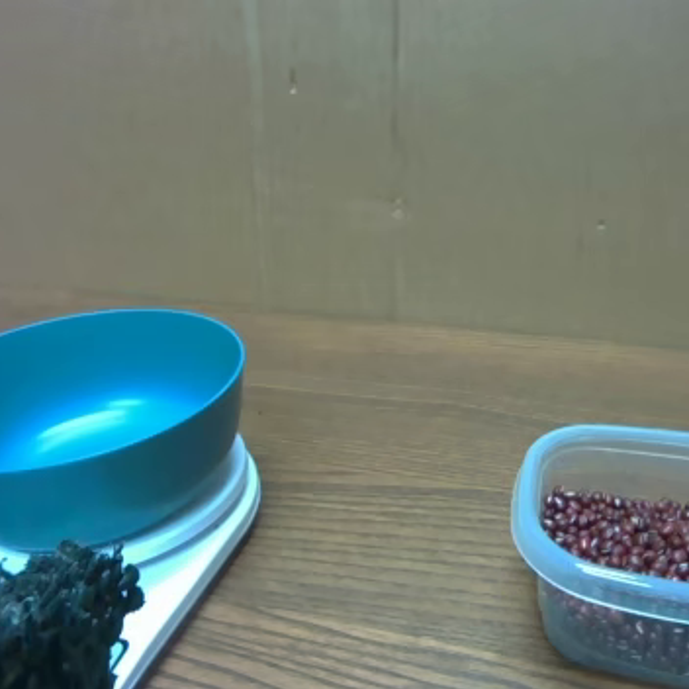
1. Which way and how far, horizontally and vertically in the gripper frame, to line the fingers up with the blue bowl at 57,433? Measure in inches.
Left 8.8 in, down 5.1 in.
